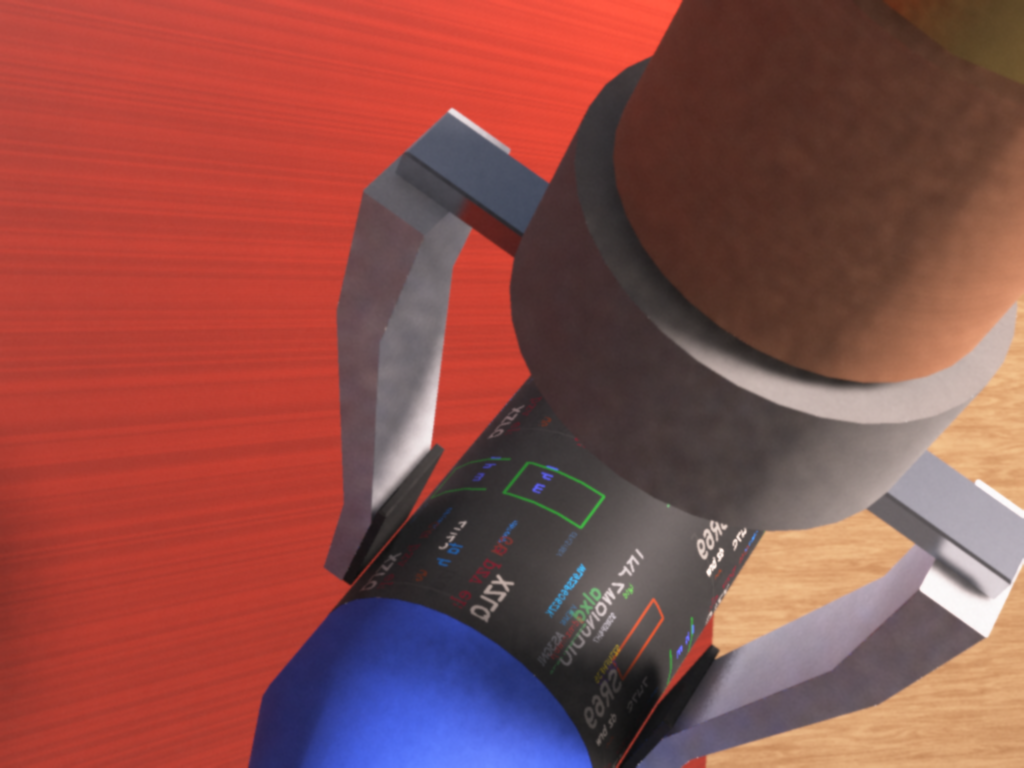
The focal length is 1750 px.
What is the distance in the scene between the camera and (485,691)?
1.079ft

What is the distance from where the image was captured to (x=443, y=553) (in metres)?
0.352

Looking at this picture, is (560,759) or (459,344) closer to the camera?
(560,759)

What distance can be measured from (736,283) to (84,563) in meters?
0.432

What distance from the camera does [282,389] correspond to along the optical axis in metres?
0.702

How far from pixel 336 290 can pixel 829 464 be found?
0.493 m

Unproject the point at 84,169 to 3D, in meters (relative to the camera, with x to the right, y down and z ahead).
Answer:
(-0.148, -0.074, 0.605)

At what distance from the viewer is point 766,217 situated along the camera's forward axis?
0.739 feet

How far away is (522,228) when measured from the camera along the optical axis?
286 millimetres

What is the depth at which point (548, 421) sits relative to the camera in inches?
14.99

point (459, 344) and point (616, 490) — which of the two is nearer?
point (616, 490)

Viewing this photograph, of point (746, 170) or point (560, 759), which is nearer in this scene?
point (746, 170)

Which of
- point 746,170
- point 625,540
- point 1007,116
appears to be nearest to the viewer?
point 1007,116

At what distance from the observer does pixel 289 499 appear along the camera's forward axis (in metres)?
0.711

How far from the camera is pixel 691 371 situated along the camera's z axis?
0.792ft

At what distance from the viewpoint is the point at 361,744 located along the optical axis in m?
0.322

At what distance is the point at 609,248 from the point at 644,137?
1.6cm

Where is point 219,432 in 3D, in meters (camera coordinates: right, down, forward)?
(-0.113, 0.019, 0.673)

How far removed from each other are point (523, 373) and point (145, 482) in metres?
0.258

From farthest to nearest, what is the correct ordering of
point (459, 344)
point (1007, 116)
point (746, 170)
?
point (459, 344), point (746, 170), point (1007, 116)

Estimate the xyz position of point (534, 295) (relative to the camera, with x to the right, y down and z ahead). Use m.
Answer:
(0.003, -0.013, 0.265)

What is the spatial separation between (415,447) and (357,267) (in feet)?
0.204

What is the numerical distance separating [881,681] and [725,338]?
84mm
